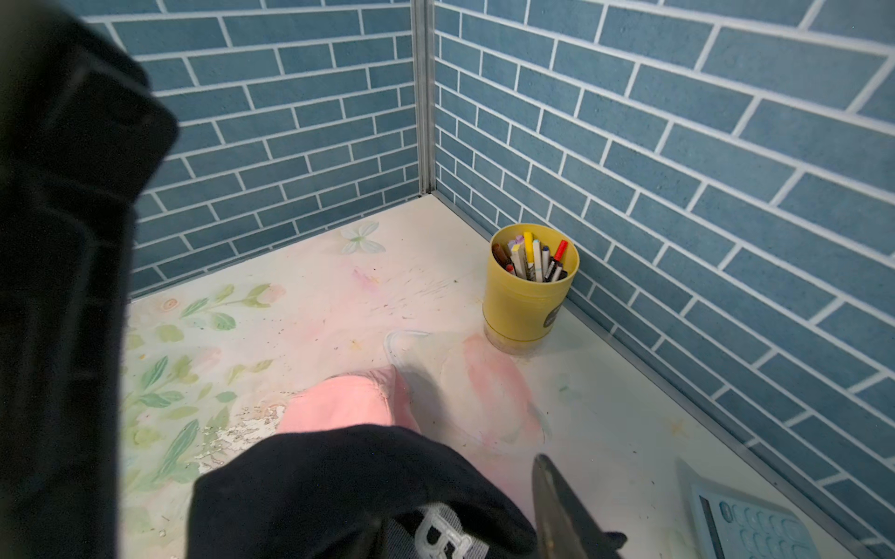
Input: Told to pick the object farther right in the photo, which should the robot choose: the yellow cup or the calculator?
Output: the calculator
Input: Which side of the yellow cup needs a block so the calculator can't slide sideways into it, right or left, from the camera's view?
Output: right
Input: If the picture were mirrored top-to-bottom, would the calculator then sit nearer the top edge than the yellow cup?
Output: yes
